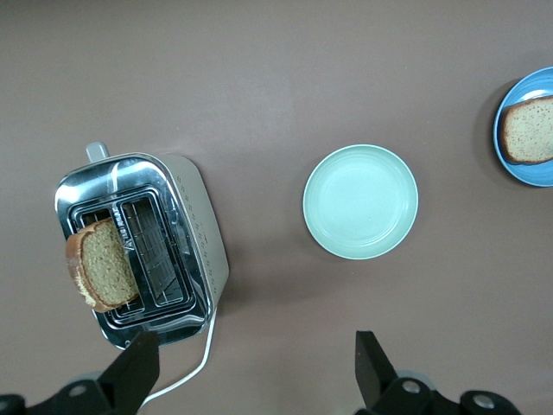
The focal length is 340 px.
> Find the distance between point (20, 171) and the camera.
573 mm.
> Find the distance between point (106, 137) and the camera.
568 mm.
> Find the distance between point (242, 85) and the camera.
559 mm.
